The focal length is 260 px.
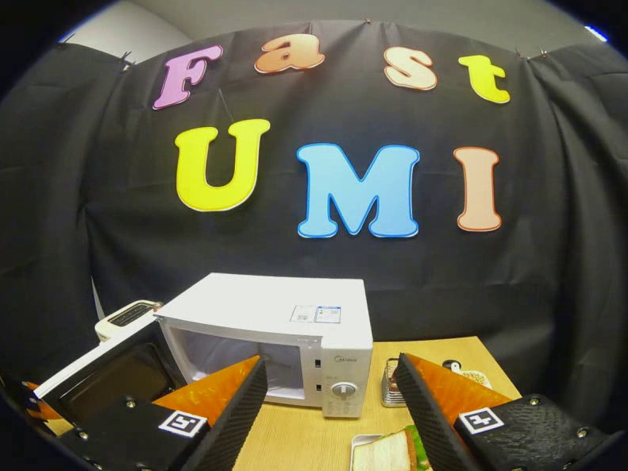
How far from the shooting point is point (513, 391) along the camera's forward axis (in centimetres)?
35.0

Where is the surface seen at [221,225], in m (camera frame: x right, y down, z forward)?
(-0.268, -0.037, 0.707)

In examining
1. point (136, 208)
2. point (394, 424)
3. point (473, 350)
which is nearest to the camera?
point (394, 424)

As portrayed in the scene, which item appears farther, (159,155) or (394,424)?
(159,155)

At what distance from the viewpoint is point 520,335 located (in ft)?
2.039

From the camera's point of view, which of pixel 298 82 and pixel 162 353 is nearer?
pixel 162 353

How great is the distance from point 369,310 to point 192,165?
72.9cm

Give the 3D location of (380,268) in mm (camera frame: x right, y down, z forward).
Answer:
(188, 103, 693)

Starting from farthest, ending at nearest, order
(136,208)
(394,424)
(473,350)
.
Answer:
(136,208)
(473,350)
(394,424)

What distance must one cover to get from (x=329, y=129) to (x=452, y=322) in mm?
766

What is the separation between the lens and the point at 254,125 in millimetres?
660

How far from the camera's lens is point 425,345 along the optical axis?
2.121 feet

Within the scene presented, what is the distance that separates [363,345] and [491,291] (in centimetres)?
59.4

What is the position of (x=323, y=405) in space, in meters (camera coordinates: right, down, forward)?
(0.012, 0.355, 0.371)

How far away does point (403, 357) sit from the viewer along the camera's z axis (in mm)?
128

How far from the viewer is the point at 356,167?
66.3 centimetres

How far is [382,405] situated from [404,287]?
0.385 m

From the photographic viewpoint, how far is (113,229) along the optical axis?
2.334ft

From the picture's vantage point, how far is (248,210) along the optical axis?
697mm

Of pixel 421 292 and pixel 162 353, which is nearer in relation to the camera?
pixel 162 353

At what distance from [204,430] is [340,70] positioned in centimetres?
87.1

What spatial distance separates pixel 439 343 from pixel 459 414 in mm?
725

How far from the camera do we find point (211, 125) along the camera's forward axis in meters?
0.669
